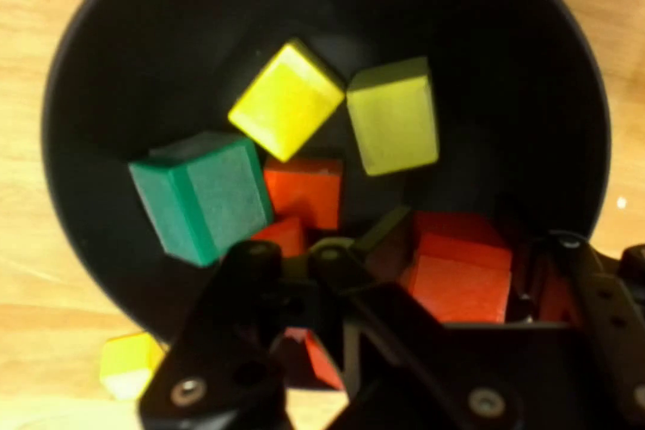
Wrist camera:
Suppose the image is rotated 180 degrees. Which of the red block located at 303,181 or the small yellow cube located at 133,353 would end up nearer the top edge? the small yellow cube
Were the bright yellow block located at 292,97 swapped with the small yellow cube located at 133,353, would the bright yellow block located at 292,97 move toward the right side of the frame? no
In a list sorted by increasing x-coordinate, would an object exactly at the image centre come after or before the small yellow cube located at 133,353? after
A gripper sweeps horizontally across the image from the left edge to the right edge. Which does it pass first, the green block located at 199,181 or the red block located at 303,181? the green block
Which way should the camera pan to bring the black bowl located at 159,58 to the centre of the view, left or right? left
